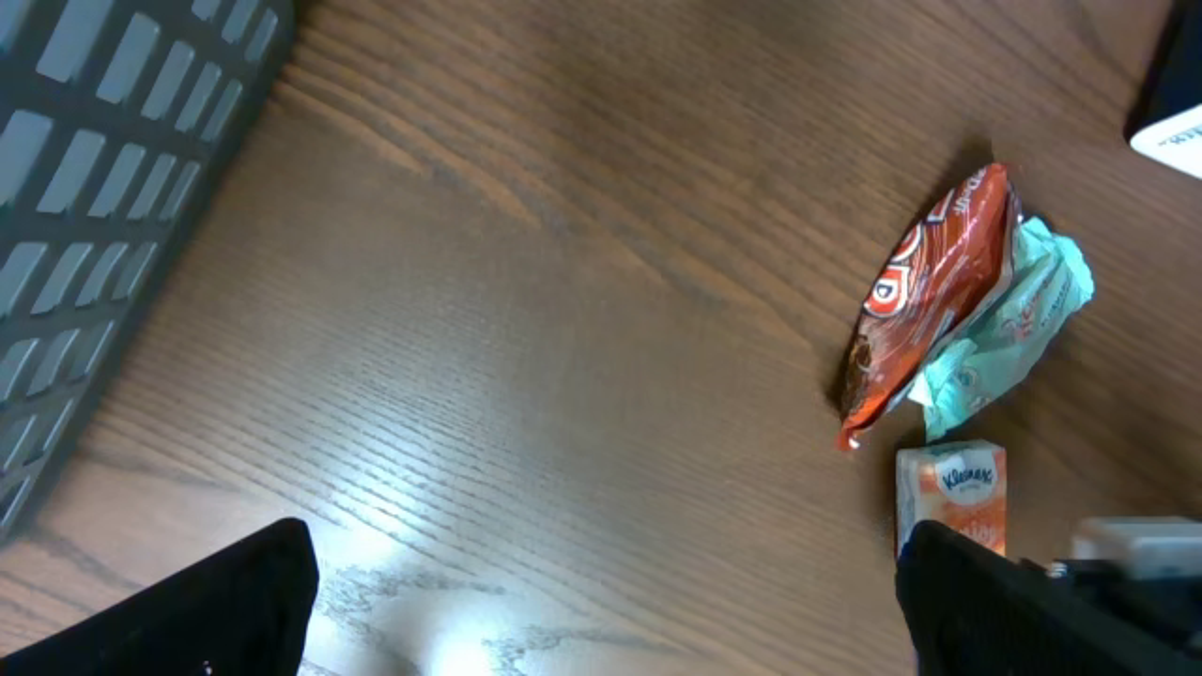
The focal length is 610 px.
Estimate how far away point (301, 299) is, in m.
0.301
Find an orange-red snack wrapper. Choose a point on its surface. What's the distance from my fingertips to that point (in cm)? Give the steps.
Where the fingertips would meet: pixel (599, 555), depth ≈ 9.5 cm
Orange-red snack wrapper: pixel (949, 269), depth ≈ 31.1 cm
Forward = object depth − fingertip depth = 31.1 − 9.5 = 21.6 cm
Right of the fingertips ≈ 17.7 cm
Down from the fingertips ≈ -7.0 cm
Total distance = √(forward² + right² + down²) = √(21.6² + 17.7² + (-7.0)²) = 28.8 cm
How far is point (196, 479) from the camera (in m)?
0.302
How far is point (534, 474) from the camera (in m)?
0.322
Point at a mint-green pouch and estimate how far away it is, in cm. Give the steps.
Location: (983, 363)
Edge pixels: (929, 440), (1069, 241)
Apparent span = √((1069 − 929)² + (440 − 241)²) = 243 px
Physical span ≈ 12.5 cm
Distance from the camera = focal length × physical span / apparent span = 610 × 12.5 / 243 = 31.4 cm
